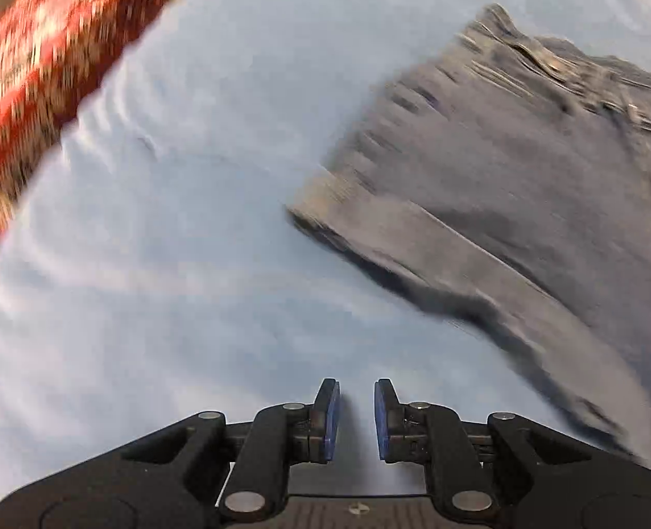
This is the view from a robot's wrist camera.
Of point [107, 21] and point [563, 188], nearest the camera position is point [563, 188].
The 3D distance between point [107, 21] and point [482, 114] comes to 70cm.
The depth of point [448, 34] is 29cm.
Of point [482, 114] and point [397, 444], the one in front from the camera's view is point [397, 444].
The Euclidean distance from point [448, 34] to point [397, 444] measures 34cm.
